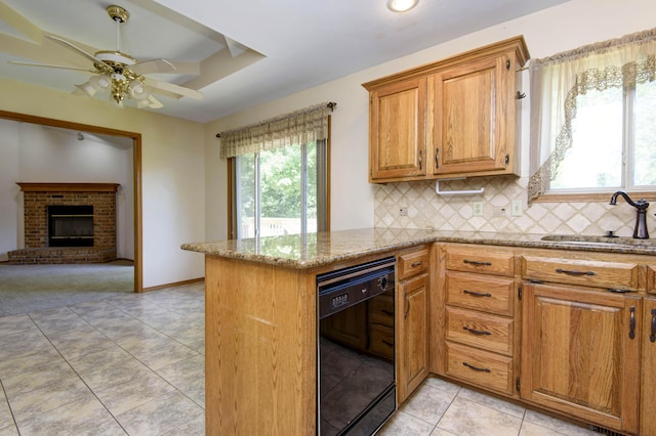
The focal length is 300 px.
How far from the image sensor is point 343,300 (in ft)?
4.09

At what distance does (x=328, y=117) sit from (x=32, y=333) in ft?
11.5

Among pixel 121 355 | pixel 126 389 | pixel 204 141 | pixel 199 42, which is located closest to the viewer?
pixel 126 389

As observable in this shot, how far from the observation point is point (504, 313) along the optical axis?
1.76m

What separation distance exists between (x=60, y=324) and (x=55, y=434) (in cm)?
198

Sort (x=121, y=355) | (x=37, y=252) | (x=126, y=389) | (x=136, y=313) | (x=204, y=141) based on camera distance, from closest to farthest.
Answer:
(x=126, y=389) < (x=121, y=355) < (x=136, y=313) < (x=204, y=141) < (x=37, y=252)

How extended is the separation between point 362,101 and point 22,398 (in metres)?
3.34

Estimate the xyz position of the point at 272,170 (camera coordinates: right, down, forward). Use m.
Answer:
(-0.73, -0.62, 3.98)

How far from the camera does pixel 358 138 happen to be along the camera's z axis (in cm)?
303

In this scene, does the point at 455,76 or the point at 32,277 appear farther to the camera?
the point at 32,277

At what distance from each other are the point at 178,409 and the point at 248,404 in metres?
0.78

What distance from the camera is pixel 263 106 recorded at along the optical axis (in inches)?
157

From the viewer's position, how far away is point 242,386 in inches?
50.9

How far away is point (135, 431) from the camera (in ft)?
5.15

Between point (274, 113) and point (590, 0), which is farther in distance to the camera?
point (274, 113)

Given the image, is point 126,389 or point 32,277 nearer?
point 126,389

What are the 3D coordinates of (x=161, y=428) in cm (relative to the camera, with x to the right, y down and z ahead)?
(-87, 110, 159)

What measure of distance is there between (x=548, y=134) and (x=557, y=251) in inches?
37.4

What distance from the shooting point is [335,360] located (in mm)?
1217

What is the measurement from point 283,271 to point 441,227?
179cm

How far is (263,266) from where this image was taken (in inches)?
47.4

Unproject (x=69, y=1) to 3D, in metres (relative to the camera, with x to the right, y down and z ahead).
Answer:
(-1.90, -1.59, 2.24)

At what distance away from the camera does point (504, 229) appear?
224 centimetres
